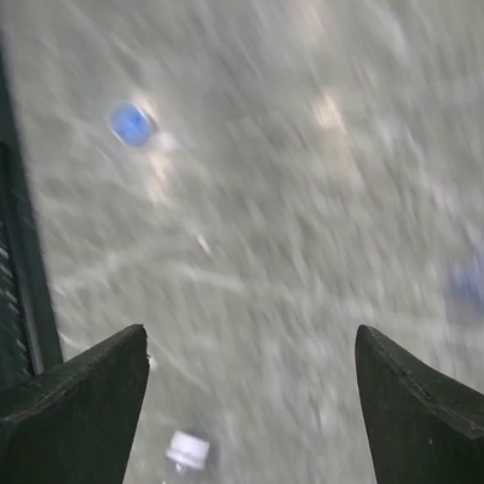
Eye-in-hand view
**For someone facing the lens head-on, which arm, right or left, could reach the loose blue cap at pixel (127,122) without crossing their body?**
right

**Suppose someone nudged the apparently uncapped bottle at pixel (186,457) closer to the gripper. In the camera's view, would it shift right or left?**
right

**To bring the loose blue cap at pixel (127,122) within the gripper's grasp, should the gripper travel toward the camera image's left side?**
yes

